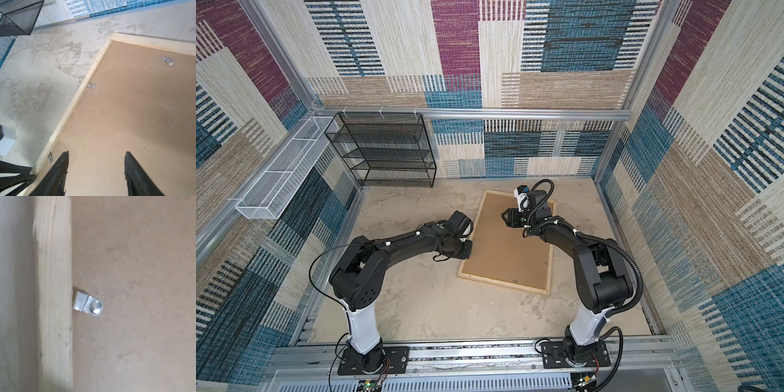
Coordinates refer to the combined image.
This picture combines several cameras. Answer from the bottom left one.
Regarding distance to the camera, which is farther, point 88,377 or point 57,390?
point 88,377

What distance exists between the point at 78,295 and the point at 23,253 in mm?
32

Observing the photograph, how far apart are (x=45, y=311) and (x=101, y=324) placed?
0.034m

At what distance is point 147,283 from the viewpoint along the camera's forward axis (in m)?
0.110

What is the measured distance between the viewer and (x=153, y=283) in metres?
0.111

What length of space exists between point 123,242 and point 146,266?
1.7 centimetres

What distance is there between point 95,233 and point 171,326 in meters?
0.064

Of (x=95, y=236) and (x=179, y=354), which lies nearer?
(x=95, y=236)

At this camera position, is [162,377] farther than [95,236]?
Yes

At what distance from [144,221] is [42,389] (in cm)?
8.9

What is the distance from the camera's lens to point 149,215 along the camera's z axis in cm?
10.5

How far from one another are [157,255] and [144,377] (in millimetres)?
64

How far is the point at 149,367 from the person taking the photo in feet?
0.390

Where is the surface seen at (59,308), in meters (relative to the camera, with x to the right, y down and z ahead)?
(-0.017, 0.006, 0.085)

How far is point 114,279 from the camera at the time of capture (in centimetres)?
10.4

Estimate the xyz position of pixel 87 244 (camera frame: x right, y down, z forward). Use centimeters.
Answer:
(-0.6, -2.2, 9.6)

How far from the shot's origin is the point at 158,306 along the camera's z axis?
115 millimetres

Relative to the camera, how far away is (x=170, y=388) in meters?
0.126

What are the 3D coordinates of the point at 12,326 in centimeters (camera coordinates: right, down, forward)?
(-4.3, 1.5, 9.1)

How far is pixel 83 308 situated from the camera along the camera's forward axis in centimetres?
10.0

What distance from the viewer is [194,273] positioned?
0.390ft
